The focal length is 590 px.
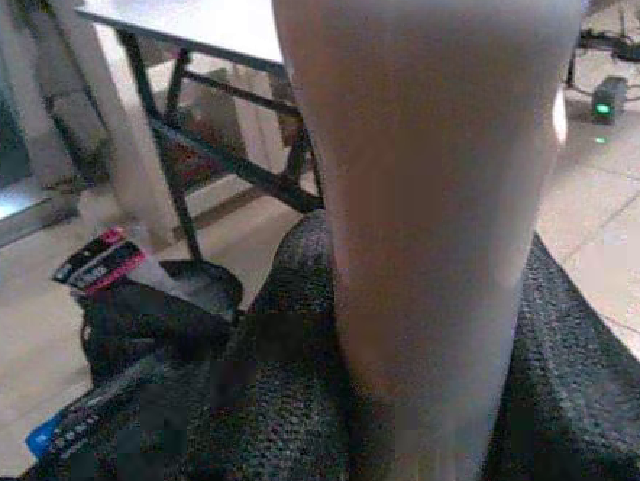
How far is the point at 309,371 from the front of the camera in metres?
0.062

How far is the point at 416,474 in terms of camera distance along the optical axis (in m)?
0.070

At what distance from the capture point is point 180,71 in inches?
40.33

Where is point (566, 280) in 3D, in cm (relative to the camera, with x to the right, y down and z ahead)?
(3.1, 0.5, 7.4)

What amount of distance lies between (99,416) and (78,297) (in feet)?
0.672

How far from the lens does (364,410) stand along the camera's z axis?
0.066 metres

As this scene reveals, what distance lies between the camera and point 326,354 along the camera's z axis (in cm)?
6.5

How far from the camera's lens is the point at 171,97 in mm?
1046

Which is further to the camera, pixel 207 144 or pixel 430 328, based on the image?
pixel 207 144

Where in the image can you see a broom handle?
(443, 126)

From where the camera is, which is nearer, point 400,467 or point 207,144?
point 400,467

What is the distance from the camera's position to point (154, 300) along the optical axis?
3.052 feet

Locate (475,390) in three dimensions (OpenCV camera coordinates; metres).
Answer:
(0.016, 0.016, 0.063)

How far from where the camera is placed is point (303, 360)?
63 millimetres

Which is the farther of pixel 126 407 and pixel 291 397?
pixel 126 407

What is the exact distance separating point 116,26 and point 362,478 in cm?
95.4
